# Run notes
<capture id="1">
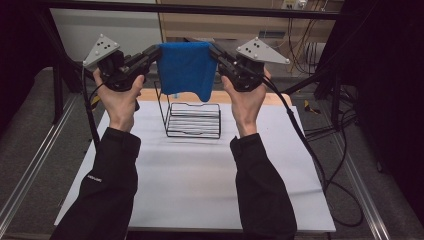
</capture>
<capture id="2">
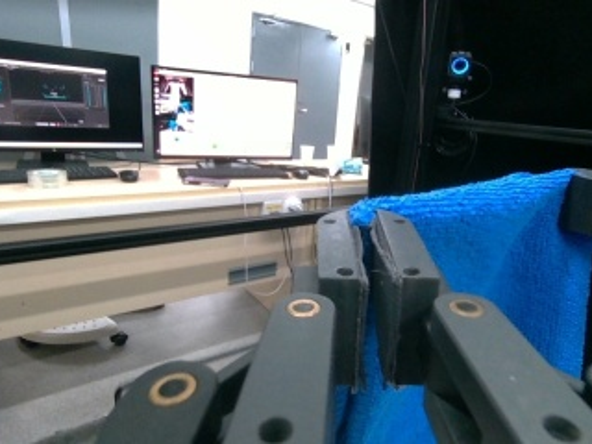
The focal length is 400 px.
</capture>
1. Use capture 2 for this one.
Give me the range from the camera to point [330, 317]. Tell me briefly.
About 0.068 m from the camera.
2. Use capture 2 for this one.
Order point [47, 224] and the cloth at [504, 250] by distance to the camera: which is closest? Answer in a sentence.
The cloth at [504, 250] is in front.
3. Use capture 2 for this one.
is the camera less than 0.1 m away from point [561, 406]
Yes
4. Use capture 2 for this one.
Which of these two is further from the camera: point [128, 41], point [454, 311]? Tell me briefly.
Point [128, 41], by depth.
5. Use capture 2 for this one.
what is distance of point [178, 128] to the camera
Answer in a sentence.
The depth is 1.651 m.
